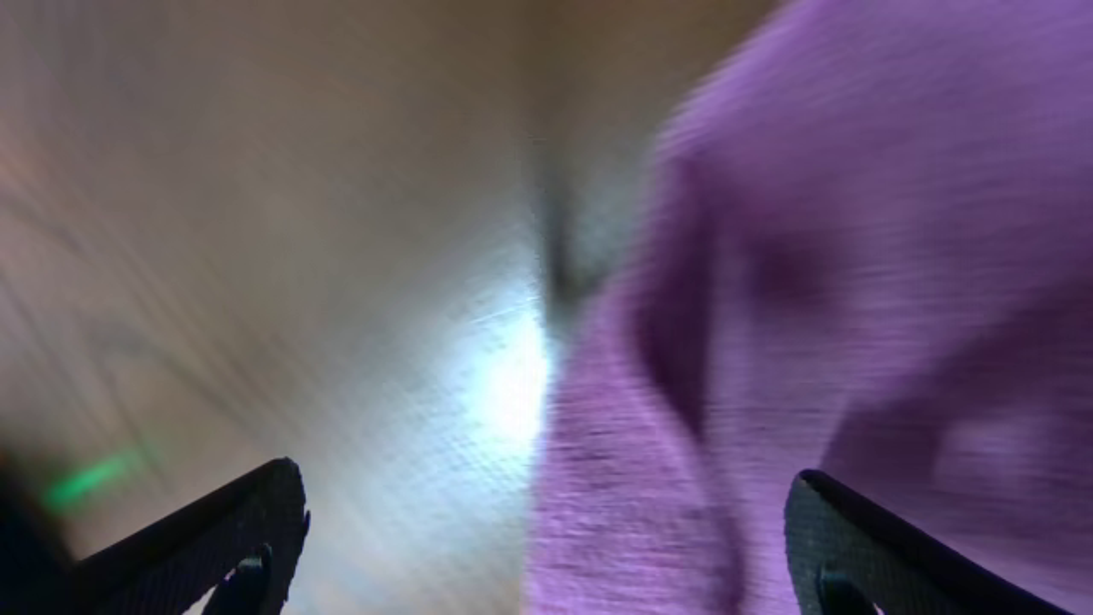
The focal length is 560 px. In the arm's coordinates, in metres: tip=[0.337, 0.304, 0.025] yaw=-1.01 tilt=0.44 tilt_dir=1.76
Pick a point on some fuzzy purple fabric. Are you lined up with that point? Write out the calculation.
Fuzzy purple fabric: at (841, 318)
Going straight down, the gripper lands at: (600, 423)
Offset right in the image ~ 0.044 m
Offset up in the image ~ 0.030 m
Image right, in the arm's axes = (cos(yaw), sin(yaw)) = (cos(-1.01), sin(-1.01)) = (0.532, -0.847)
Image up, in the arm's axes = (-sin(yaw), cos(yaw)) = (0.847, 0.532)
Move = offset right * image right + offset up * image up = 0.044 * (0.532, -0.847) + 0.030 * (0.847, 0.532) = (0.049, -0.021) m
Goal = tip + move = (0.337, 0.304) + (0.049, -0.021) = (0.386, 0.283) m
Length of the move = sqrt(0.049**2 + (-0.021)**2) = 0.053 m
Lined up (within 0.02 m)? 0.053 >= 0.02, so no
